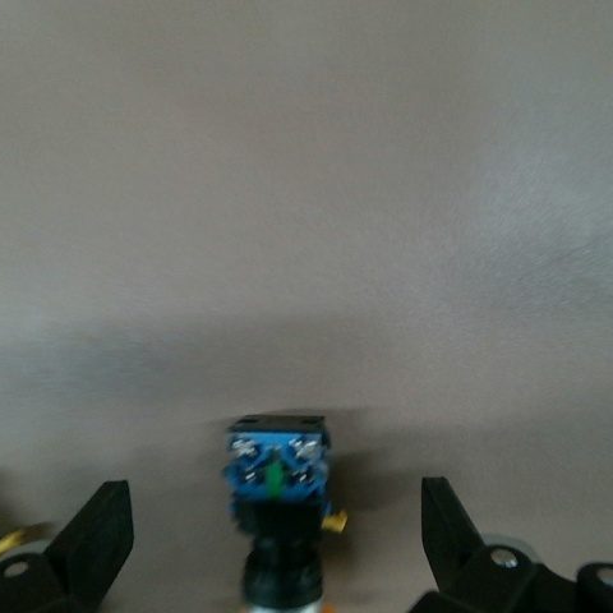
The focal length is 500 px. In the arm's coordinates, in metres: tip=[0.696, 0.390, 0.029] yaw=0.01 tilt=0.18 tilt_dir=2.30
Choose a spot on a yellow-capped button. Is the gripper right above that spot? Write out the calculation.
Yellow-capped button: at (279, 492)
Where the gripper would land: (281, 479)
Gap right in the image ≈ -0.001 m
Gap up in the image ≈ -0.005 m
Image right, in the arm's axes = (cos(yaw), sin(yaw)) = (cos(0.01), sin(0.01)) = (1.000, 0.010)
Image up, in the arm's axes = (-sin(yaw), cos(yaw)) = (-0.010, 1.000)
Move = gap right * image right + gap up * image up = -0.001 * (1.000, 0.010) + (-0.005) * (-0.010, 1.000) = (-0.001, -0.005) m
New position = tip + move = (0.696, 0.390) + (-0.001, -0.005) = (0.695, 0.385) m
Length of the move = sqrt((-0.001)^2 + (-0.005)^2) = 0.005 m
Lined up (within 0.02 m)? 0.005 < 0.02, so yes
